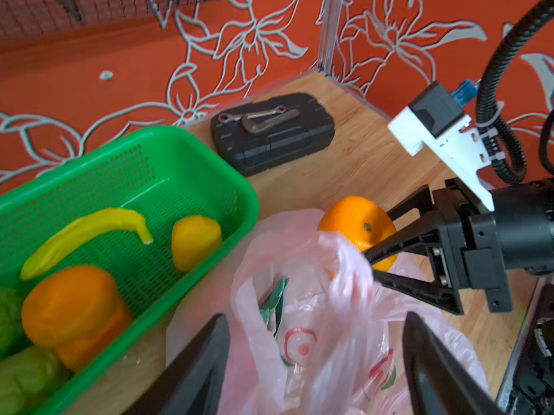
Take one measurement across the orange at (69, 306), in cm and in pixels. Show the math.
Actual span ~ 6.9 cm
Edges: (59, 271), (79, 337)
Span in the image = sqrt((79 - 59)**2 + (337 - 271)**2) = 69 px
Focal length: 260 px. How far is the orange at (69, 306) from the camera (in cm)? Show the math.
Distance from the camera = focal length * actual span / span in the image = 260 * 6.9 / 69 = 26.0 cm
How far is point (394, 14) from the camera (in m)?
0.642
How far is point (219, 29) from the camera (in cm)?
55.3
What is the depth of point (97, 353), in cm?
29.0
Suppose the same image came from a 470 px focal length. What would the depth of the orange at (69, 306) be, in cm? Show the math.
Distance from the camera = focal length * actual span / span in the image = 470 * 6.9 / 69 = 47.0 cm
